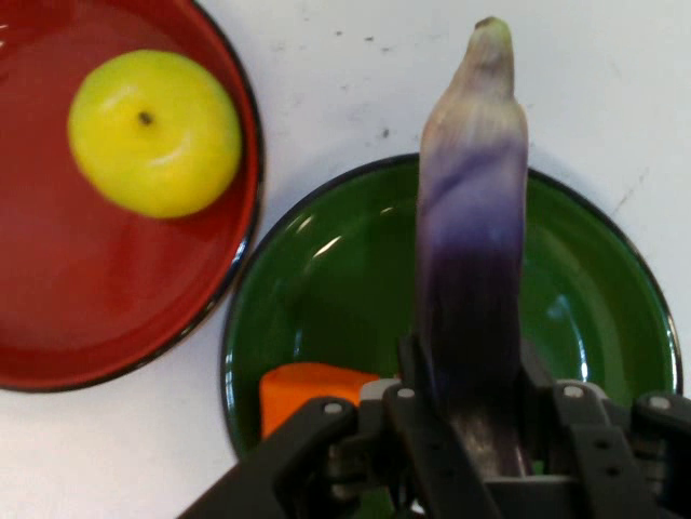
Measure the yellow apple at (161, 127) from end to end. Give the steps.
Real span: about 8.0 cm
Opposite edges: (98, 191), (213, 76)
Span in the image = sqrt((213 - 98)^2 + (191 - 76)^2) = 163 px
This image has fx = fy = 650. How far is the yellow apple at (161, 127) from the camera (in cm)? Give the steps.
Distance from the camera = focal length * real span / span in the image = 650 * 8.0 / 163 = 31.9 cm
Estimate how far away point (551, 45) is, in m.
0.36
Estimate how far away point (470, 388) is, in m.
0.15
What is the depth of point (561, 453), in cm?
12.0
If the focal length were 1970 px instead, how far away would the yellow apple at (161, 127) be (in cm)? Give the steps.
Distance from the camera = focal length * real span / span in the image = 1970 * 8.0 / 163 = 96.7 cm
